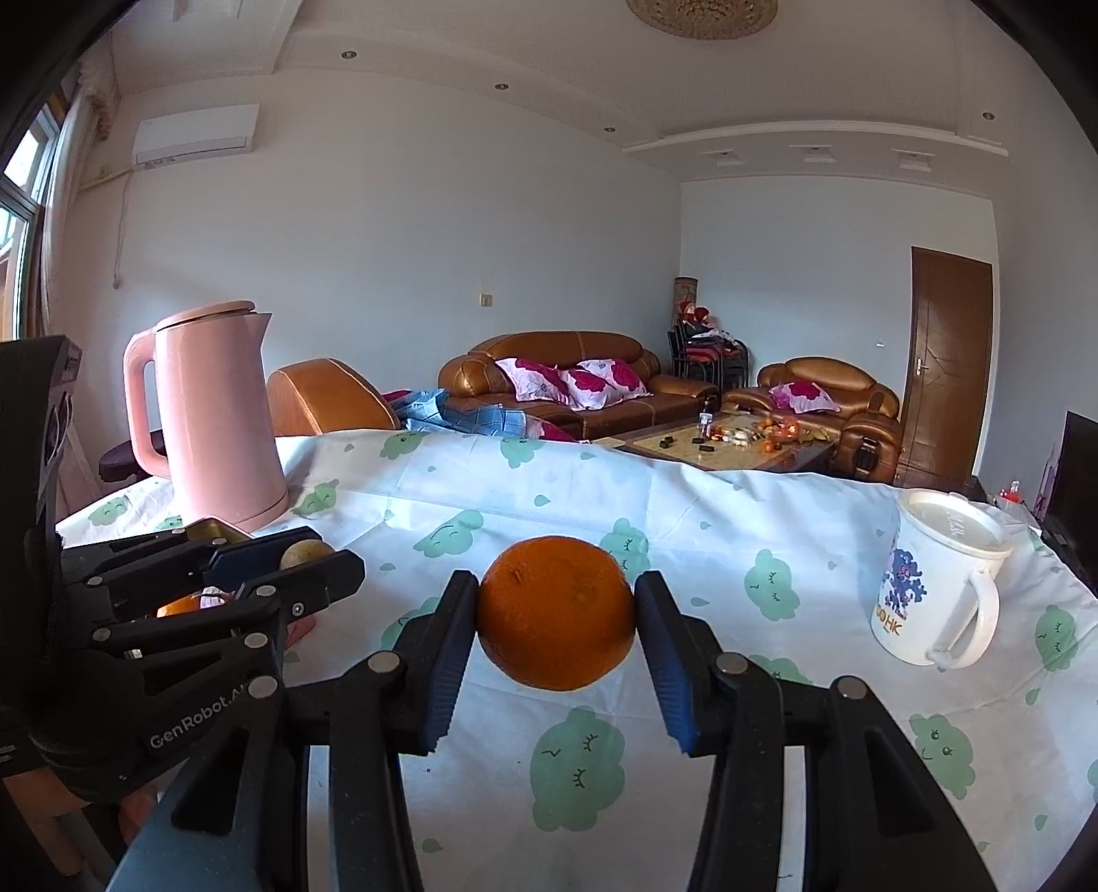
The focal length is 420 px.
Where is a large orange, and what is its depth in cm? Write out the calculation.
Location: (554, 608)
Edges: (477, 613), (633, 613)
Apparent span = 633 - 477 = 156 px
Physical span ≈ 4.2 cm
Distance from the camera = focal length * physical span / apparent span = 420 * 4.2 / 156 = 11.3 cm
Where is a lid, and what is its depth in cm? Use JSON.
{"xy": [230, 304], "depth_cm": 28.8}
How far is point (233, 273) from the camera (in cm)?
163.9
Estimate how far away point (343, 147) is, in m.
1.776
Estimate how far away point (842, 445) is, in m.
2.445
